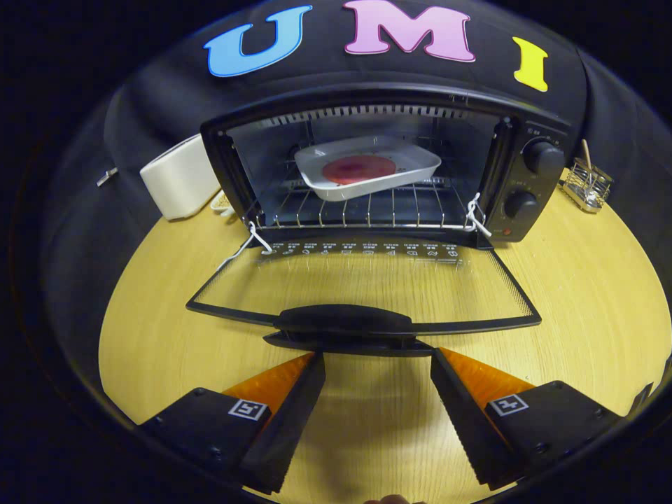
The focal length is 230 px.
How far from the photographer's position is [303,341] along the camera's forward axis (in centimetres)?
16.3

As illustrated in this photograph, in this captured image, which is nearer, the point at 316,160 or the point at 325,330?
the point at 325,330

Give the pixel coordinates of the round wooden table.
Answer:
(590, 294)

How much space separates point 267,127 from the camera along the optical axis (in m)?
0.231

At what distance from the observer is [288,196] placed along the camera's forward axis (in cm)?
32.5

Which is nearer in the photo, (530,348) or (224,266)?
(530,348)

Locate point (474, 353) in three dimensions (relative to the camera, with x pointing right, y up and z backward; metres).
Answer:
(0.116, -0.102, -0.153)

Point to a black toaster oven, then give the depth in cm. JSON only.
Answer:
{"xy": [527, 189], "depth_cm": 15.3}

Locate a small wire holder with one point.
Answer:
(586, 183)

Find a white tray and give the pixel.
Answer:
(415, 171)

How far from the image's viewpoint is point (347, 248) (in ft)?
0.879

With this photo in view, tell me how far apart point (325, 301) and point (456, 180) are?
226mm

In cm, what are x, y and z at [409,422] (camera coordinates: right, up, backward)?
(4.8, -15.2, -12.3)

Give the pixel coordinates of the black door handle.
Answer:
[345, 323]

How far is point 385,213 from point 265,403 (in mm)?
251

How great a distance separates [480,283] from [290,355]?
0.206m

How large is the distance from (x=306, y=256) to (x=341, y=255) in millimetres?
41

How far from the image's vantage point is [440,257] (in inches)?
9.35

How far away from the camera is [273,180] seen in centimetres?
28.1

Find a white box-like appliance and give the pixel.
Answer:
(180,178)

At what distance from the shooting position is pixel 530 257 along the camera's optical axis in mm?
213

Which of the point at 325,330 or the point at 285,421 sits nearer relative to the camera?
the point at 285,421

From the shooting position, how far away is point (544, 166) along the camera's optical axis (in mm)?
120
